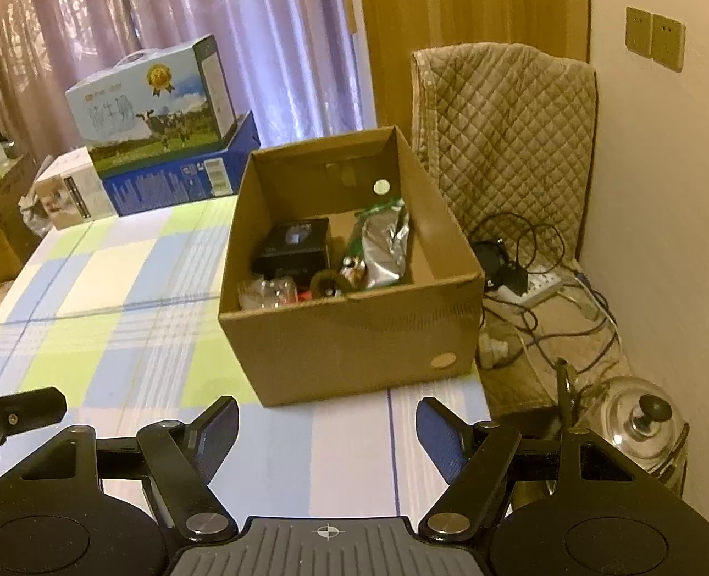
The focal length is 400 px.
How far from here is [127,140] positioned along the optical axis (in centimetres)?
63.3

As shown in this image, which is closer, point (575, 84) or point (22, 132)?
point (575, 84)

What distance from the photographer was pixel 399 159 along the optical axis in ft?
1.89

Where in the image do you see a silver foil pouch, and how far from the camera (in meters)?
(386, 247), 0.503 meters

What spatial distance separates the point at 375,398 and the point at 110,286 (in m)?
0.47

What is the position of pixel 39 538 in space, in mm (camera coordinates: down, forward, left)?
(37, 39, 46)

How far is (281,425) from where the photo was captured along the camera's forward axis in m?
0.38

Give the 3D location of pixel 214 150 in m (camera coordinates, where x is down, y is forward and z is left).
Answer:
(-0.245, 0.667, 0.242)

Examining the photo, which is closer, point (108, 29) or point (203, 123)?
point (203, 123)

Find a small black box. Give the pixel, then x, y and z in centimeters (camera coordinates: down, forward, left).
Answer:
[295,250], at (-4.1, 44.6, 6.3)

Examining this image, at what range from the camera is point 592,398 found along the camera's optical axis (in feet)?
1.73

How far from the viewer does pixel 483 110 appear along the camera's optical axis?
754mm

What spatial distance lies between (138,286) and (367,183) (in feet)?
1.26

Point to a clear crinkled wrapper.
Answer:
(268, 293)

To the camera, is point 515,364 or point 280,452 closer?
point 280,452

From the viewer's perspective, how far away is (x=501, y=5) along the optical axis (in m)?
0.65

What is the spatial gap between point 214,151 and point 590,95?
786 mm

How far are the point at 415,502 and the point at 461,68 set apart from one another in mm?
746

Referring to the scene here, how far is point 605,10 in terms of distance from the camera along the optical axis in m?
0.58

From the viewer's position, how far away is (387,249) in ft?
1.64
